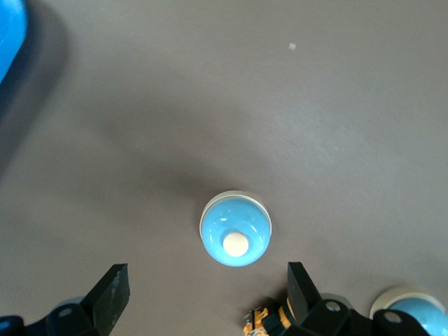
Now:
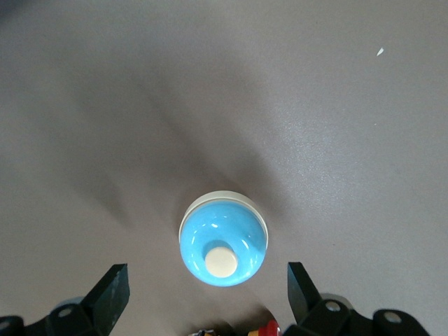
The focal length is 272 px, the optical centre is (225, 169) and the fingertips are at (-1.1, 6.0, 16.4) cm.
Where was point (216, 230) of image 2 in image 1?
[225, 222]
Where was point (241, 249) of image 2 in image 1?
[248, 230]
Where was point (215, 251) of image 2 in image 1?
[229, 237]
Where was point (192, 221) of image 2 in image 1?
[206, 222]
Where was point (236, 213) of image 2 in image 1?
[238, 205]
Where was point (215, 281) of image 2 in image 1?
[237, 261]
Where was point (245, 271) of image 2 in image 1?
[258, 246]
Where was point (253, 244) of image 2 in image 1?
[258, 224]
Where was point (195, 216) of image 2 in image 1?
[208, 217]
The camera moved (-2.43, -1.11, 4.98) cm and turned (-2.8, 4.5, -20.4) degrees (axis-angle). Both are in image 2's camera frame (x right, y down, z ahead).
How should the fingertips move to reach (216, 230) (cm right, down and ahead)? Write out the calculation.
Match in image 1: (225, 222)
Lens distortion: small
Without the rotation = (225, 222) rotated by (2.8, -4.5, 20.4) degrees = (188, 202)
Parallax in x = 188 - 216 = -28 px
Pixels from centre = 188 - 225 = -37 px
Depth = (focal length * move right - pixels from centre * move ahead) / parallax = (272 * (-2.43) - (-37) * 4.98) / (-28) = (-660.96 - (-184.26)) / (-28) = -476.7 / (-28) = 17.0 cm
Right of the camera = (x - centre x) * depth / focal length = (216 - 225) * 17.0 / 272 = -0.6 cm
Down from the camera = (y - centre y) * depth / focal length = (230 - 169) * 17.0 / 272 = 3.8 cm
From the fingertips = (right, down, depth) - fingertips = (-0.6, 3.8, 17.0) - (-1.1, 6.0, 16.4) = (0.5, -2.2, 0.6) cm
Would the fingertips close on that exact spot? no
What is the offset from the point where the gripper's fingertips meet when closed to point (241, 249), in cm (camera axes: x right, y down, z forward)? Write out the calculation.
Match in image 1: (248, 230)
Lens distortion: small
Without the rotation = (248, 230) rotated by (2.8, -4.5, 20.4) degrees = (207, 217)
Parallax in x = 207 - 241 = -34 px
Pixels from centre = 207 - 225 = -18 px
Depth = (focal length * move right - pixels from centre * move ahead) / parallax = (272 * (-2.43) - (-18) * 4.98) / (-34) = (-660.96 - (-89.64)) / (-34) = -571.32 / (-34) = 16.8 cm
Right of the camera = (x - centre x) * depth / focal length = (241 - 225) * 16.8 / 272 = 1.0 cm
Down from the camera = (y - centre y) * depth / focal length = (249 - 169) * 16.8 / 272 = 4.9 cm
From the fingertips = (right, down, depth) - fingertips = (1.0, 4.9, 16.8) - (-1.1, 6.0, 16.4) = (2.1, -1.1, 0.4) cm
Would the fingertips close on that exact spot? maybe
